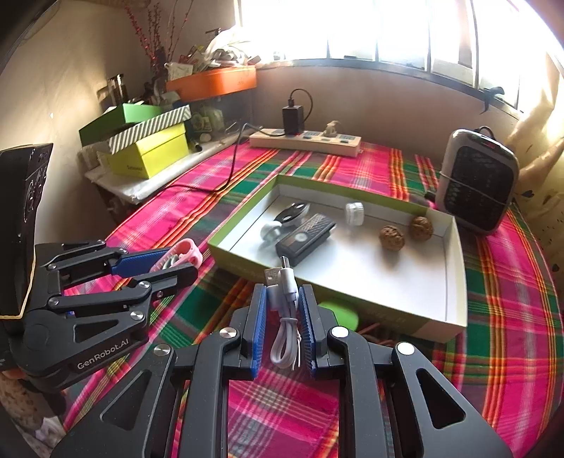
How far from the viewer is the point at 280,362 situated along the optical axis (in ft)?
0.341

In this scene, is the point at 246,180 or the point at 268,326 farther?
the point at 246,180

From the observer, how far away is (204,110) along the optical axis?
52.3 centimetres

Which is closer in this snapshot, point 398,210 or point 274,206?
point 398,210

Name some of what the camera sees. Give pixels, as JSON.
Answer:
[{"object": "coiled white USB cable", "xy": [286, 317]}]

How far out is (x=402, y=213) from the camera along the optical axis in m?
0.230

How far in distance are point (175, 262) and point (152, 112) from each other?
47.5cm

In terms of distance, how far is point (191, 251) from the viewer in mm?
153

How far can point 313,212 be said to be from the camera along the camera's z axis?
271mm

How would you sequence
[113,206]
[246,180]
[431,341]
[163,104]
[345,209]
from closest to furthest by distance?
[431,341]
[345,209]
[246,180]
[163,104]
[113,206]

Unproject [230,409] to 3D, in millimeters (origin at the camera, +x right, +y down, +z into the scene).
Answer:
(-36, 126, 117)

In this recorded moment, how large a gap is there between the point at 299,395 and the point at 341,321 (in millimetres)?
64

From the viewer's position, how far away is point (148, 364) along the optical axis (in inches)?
2.16

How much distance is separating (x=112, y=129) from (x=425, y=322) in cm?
55.6

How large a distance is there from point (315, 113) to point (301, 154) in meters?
0.230

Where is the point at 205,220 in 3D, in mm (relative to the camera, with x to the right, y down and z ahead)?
(-102, -22, 284)

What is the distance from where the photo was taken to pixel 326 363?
67 mm

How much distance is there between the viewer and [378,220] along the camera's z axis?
249 millimetres
